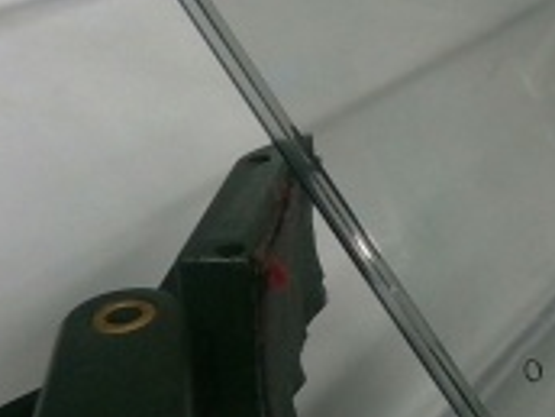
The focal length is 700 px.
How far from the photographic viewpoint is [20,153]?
15.3cm

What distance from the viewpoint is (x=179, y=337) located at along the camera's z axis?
71 mm

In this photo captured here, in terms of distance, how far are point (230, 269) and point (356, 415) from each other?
0.233 feet

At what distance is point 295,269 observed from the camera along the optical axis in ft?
0.300

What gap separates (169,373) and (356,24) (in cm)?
14.9

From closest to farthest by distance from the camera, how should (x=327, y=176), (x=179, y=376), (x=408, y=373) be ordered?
(x=179, y=376) → (x=408, y=373) → (x=327, y=176)

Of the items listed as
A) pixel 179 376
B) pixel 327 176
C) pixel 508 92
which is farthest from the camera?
pixel 508 92

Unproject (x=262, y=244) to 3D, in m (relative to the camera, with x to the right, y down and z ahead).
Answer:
(-0.001, 0.004, 0.079)

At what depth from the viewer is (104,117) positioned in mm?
162

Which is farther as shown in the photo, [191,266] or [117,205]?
[117,205]

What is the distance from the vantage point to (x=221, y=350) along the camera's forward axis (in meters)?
0.077

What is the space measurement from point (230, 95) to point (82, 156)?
0.038 meters

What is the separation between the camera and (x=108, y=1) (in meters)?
0.181

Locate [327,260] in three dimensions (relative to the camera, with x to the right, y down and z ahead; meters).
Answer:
(0.011, 0.011, 0.152)

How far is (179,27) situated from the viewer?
181mm

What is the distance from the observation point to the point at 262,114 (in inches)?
6.61

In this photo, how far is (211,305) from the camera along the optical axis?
0.249 feet

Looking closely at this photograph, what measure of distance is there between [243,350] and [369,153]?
10.1 cm

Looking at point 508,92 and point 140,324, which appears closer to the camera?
point 140,324

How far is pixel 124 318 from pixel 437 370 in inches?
3.33

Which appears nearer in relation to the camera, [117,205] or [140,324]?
[140,324]

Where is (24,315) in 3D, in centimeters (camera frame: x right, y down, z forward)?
(-4.4, 1.9, 13.5)

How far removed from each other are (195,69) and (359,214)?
2.14 inches
